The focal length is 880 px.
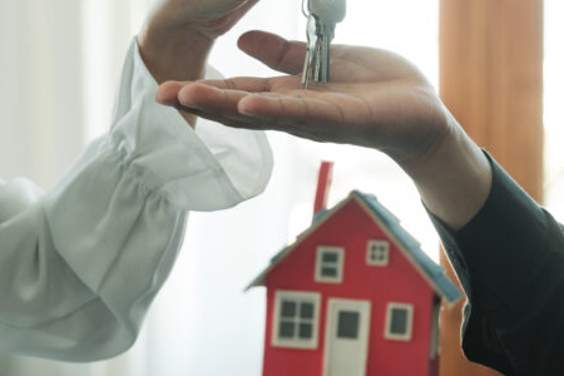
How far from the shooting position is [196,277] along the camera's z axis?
1.86 metres

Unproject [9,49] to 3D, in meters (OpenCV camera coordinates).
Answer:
(-0.58, -0.29, 1.91)

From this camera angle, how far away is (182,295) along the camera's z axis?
1.85 meters

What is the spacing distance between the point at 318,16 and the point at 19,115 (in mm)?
1348

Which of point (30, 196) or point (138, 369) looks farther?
point (138, 369)

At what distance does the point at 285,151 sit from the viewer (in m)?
1.82

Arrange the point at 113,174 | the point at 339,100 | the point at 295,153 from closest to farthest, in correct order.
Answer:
the point at 339,100 → the point at 113,174 → the point at 295,153

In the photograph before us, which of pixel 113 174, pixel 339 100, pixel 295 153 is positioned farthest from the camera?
pixel 295 153

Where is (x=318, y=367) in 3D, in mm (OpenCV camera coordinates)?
(26, 126, 619)

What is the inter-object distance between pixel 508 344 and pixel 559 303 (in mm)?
59

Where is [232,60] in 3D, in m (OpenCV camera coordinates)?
(-0.10, -0.26, 1.80)

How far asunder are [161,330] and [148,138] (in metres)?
1.00

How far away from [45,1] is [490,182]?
139 cm

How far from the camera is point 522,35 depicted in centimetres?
187

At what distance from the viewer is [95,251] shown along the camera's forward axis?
3.18 feet

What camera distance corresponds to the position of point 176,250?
3.28ft

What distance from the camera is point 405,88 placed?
697 mm

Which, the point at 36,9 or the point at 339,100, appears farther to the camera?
the point at 36,9

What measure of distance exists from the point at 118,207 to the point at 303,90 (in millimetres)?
359

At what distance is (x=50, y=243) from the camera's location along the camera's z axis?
102 cm

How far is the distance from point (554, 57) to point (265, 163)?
1156 millimetres

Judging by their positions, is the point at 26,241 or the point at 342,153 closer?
the point at 26,241

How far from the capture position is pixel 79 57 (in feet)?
6.20
